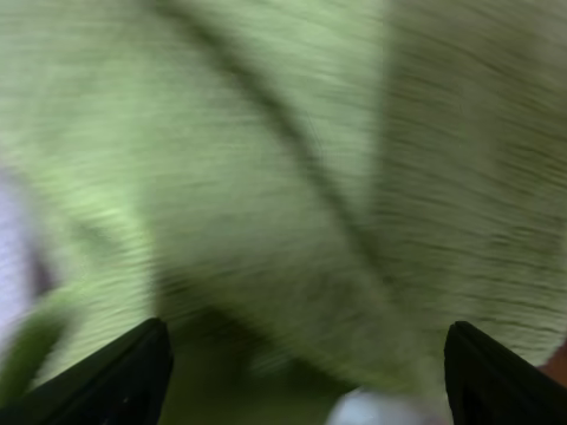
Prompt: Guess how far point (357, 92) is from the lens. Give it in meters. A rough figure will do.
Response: 0.13 meters

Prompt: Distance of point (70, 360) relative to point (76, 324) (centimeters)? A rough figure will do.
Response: 1 centimeter

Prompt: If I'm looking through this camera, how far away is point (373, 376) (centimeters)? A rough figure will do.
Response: 13 centimeters

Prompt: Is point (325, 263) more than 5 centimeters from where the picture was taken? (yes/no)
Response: Yes

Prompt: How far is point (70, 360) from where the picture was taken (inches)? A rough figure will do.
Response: 4 inches

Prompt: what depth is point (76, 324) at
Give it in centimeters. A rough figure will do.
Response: 11 centimeters

